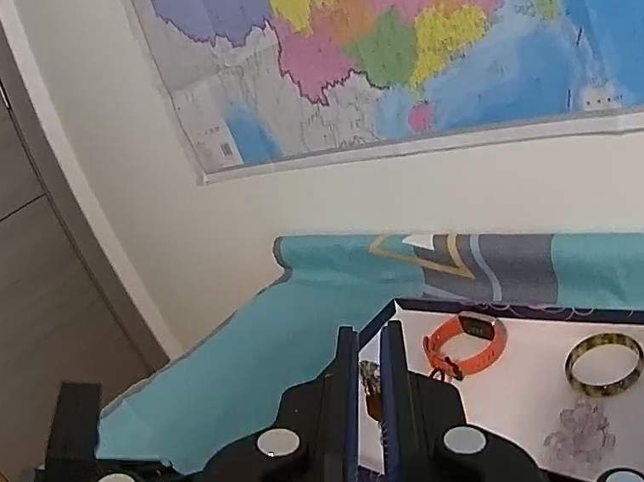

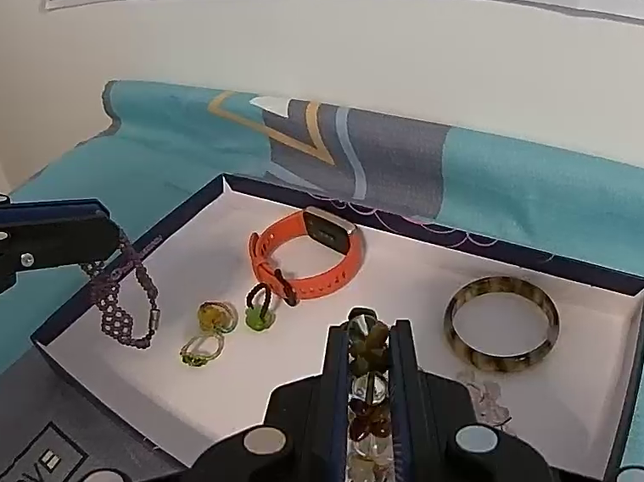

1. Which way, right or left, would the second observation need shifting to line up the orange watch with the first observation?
right
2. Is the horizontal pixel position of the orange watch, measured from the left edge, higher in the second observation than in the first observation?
no
